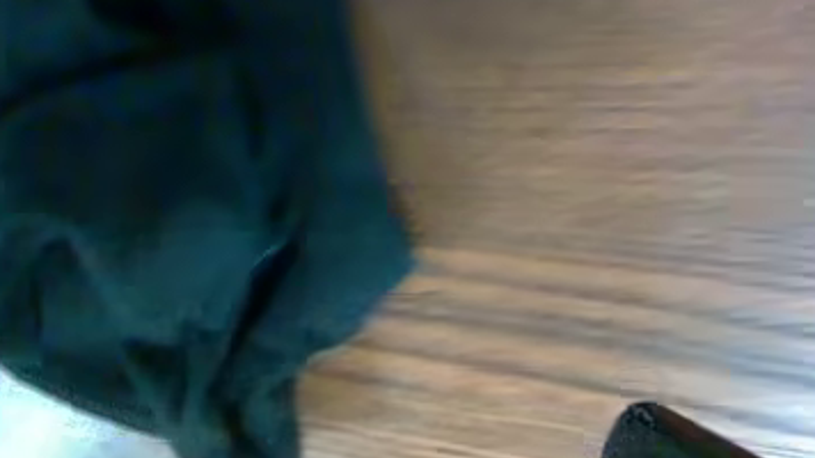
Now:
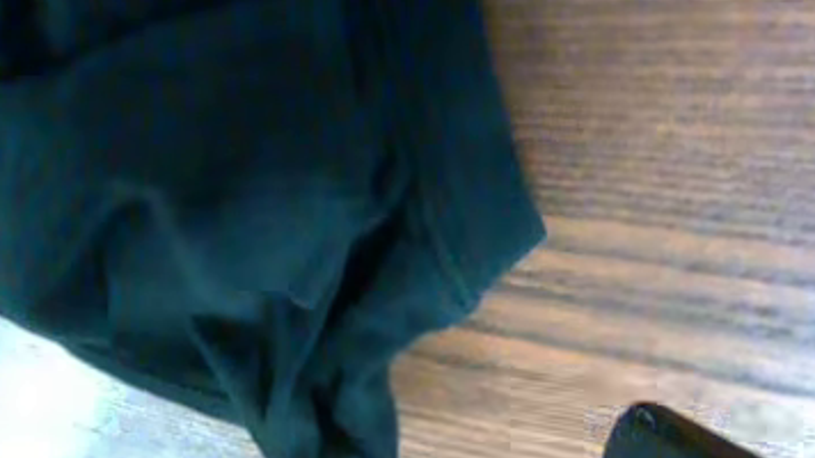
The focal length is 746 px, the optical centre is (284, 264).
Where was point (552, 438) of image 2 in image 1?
[441, 444]
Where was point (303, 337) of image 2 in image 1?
[212, 357]
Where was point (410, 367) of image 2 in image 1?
[314, 384]
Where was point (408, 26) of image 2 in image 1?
[296, 84]
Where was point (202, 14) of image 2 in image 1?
[118, 75]
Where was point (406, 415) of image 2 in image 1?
[312, 427]
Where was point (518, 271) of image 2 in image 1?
[402, 295]
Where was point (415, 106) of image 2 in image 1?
[303, 153]
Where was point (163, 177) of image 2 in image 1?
[83, 216]
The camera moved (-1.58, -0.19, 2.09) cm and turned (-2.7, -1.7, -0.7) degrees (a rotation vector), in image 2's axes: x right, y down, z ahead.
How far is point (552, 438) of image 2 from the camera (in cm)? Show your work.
In image 1: (441, 444)
Lens distortion: small
With the camera's turn undone = (441, 444) rotated by (2.7, 1.7, 0.7) degrees = (461, 410)
Parallax in x = 461 - 552 = -91 px
Pixels from centre = 461 - 284 = 177 px
Depth = (focal length * move right - pixels from centre * move ahead) / parallax = (746 * (-1.58) - 177 * 2.09) / (-91) = (-1178.68 - 369.93) / (-91) = -1548.61 / (-91) = 17.0 cm
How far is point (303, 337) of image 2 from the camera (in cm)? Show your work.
In image 1: (212, 357)
Lens distortion: small
With the camera's turn undone = (212, 357) rotated by (2.7, 1.7, 0.7) degrees = (234, 321)
Parallax in x = 234 - 303 = -69 px
Pixels from centre = 234 - 284 = -50 px
Depth = (focal length * move right - pixels from centre * move ahead) / parallax = (746 * (-1.58) - (-50) * 2.09) / (-69) = (-1178.68 - (-104.5)) / (-69) = -1074.18 / (-69) = 15.6 cm
